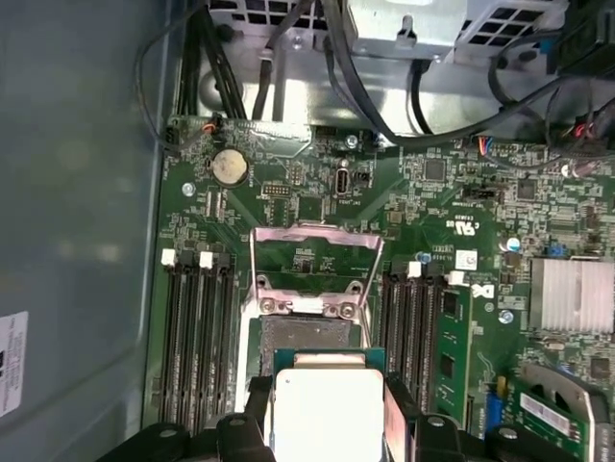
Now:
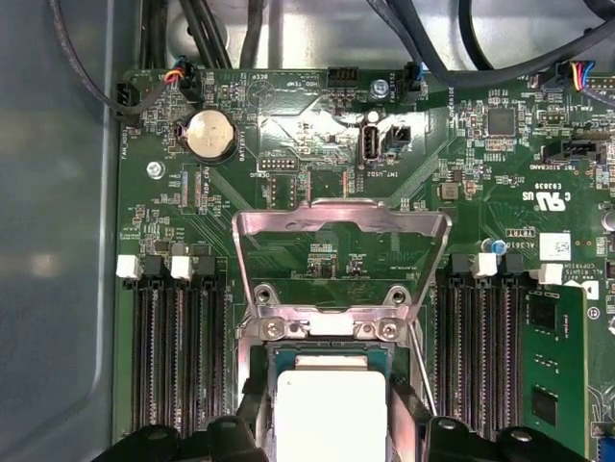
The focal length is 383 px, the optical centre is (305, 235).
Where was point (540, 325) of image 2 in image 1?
[448, 312]
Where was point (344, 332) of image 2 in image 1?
[316, 311]
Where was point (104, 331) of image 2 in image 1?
[145, 302]
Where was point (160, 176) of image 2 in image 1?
[191, 194]
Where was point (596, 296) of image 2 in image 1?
[491, 296]
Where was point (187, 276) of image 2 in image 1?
[210, 266]
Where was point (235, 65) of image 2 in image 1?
[249, 115]
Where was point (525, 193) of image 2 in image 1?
[448, 222]
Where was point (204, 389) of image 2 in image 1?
[214, 348]
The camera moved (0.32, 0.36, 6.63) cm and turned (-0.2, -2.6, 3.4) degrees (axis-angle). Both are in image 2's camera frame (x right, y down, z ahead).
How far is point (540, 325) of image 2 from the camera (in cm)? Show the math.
Match in image 1: (448, 312)
Lens distortion: small
Without the rotation = (448, 312) rotated by (0.2, 2.6, -3.4) degrees = (472, 303)
Disparity in x = 472 - 540 = -68 px
Pixels from centre = 472 - 305 = 167 px
Depth = (focal length * move right - pixels from centre * move ahead) / disparity = (383 * 0.32 - 167 * 6.63) / (-68) = (122.56 - 1107.21) / (-68) = -984.65 / (-68) = 14.5 cm
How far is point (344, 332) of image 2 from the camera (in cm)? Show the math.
Match in image 1: (316, 311)
Lens distortion: small
Without the rotation = (316, 311) rotated by (0.2, 2.6, -3.4) degrees = (338, 309)
Disparity in y = 309 - 332 = -23 px
Pixels from centre = 309 - 235 = 74 px
Depth = (focal length * move down - pixels from centre * move ahead) / disparity = (383 * 0.36 - 74 * 6.63) / (-23) = (137.88 - 490.62) / (-23) = -352.74 / (-23) = 15.3 cm
